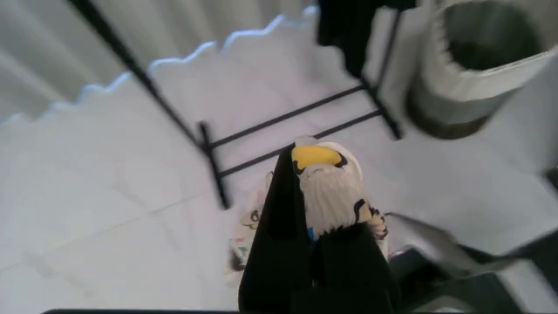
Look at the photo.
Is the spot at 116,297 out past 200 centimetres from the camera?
No.
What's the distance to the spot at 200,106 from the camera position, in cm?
125.8 centimetres.
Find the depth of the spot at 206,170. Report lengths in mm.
1128 millimetres.
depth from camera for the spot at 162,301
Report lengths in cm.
94.4 centimetres.
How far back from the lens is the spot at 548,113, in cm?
104.9 centimetres.
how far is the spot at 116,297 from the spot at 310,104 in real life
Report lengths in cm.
101.7 centimetres.
